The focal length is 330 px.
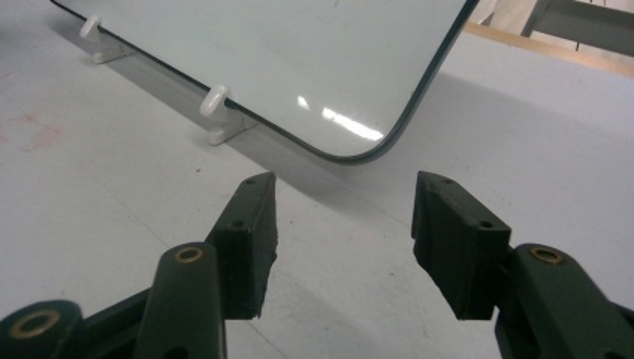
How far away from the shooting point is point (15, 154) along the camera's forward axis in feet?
0.689

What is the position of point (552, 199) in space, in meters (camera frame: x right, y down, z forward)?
(0.148, 0.013, 0.202)

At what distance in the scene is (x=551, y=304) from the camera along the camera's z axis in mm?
54

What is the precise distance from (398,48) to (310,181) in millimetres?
90

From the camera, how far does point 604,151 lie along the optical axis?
0.239m

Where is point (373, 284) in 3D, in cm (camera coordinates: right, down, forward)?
(2.7, 5.1, 15.7)

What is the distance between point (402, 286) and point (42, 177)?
220 mm

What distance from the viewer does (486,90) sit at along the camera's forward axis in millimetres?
290

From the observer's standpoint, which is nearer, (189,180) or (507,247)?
(507,247)

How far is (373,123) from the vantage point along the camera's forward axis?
169mm

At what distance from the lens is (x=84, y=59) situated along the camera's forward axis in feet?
0.985

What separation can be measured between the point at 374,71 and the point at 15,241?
0.206m

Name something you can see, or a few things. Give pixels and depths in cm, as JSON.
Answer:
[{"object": "faint reddish stain", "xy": [33, 133], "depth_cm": 22.5}]

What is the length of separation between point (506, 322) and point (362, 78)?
0.450ft

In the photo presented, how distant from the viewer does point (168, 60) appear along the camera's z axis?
235 millimetres

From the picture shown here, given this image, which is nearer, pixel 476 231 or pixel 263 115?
pixel 476 231

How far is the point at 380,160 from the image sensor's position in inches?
8.64

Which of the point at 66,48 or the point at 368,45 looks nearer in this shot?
the point at 368,45
